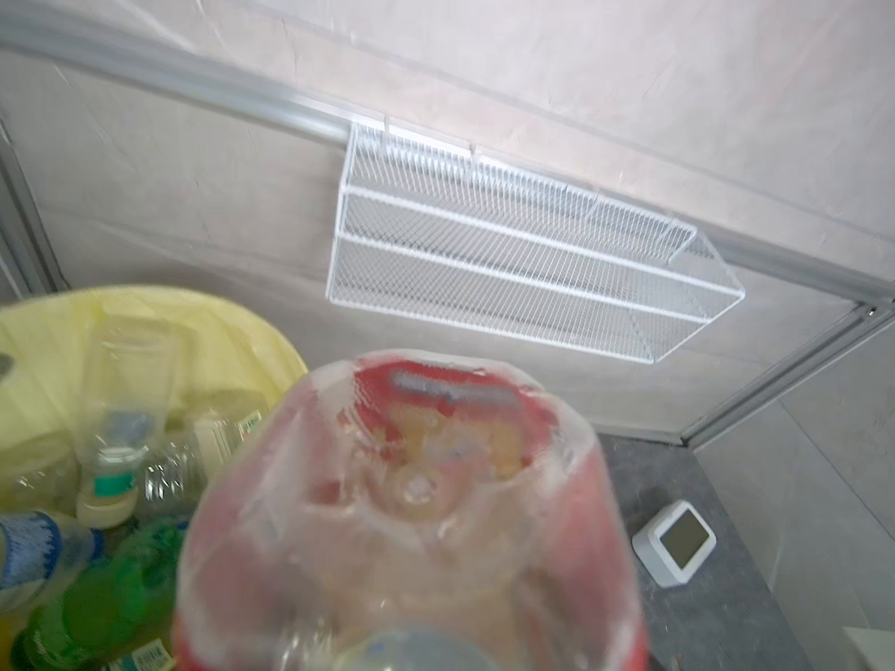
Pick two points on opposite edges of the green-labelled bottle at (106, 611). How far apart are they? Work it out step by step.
Real size ≈ 5.8 cm
Endpoints: (80, 575), (128, 641)
Size in pixels = √((128 − 80)² + (641 − 575)²) = 82 px
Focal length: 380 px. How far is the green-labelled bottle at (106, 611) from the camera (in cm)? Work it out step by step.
Distance from the camera = focal length × real size / size in pixels = 380 × 5.8 / 82 = 26.9 cm
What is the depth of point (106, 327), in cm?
30.3
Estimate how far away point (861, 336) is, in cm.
62.6
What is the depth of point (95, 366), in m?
0.295
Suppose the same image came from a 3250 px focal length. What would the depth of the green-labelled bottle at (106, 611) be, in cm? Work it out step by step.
Distance from the camera = focal length × real size / size in pixels = 3250 × 5.8 / 82 = 229.9 cm
